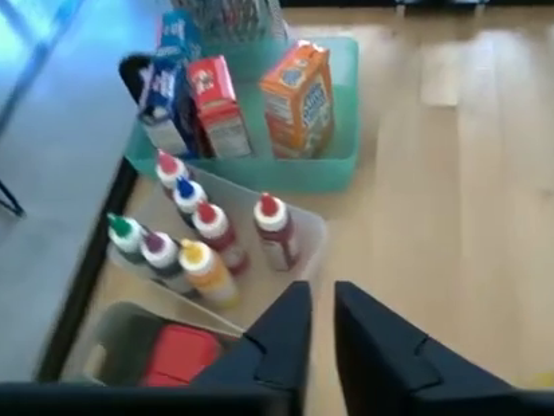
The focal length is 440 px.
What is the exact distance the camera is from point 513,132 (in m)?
0.508

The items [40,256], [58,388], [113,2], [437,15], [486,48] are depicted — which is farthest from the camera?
[113,2]

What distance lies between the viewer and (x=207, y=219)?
14.85 inches

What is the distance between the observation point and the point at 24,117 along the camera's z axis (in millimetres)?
1918

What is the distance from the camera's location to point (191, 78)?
17.26 inches

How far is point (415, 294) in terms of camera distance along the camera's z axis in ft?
1.391

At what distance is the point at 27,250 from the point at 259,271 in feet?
4.580

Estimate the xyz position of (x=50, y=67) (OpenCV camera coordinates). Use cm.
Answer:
(-107.8, -66.6, 208.1)

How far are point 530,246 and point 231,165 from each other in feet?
1.041

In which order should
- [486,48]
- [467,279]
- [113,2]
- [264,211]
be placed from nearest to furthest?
[264,211] < [467,279] < [486,48] < [113,2]

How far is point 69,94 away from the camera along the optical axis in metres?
1.959

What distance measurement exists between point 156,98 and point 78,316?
237 mm

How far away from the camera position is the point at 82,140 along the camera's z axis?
1800mm

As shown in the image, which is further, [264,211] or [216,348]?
[264,211]

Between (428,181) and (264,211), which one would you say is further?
(428,181)

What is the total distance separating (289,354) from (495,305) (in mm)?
404

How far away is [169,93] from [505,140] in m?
0.378

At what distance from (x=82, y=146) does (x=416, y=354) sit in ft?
6.292

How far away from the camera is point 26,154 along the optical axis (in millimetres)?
1797

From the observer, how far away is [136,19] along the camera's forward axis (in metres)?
2.201

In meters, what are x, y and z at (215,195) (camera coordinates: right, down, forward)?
(-0.066, -0.013, 0.464)

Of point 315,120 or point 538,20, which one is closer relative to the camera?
point 315,120

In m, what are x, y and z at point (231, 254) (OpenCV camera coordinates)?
(-0.043, 0.044, 0.414)
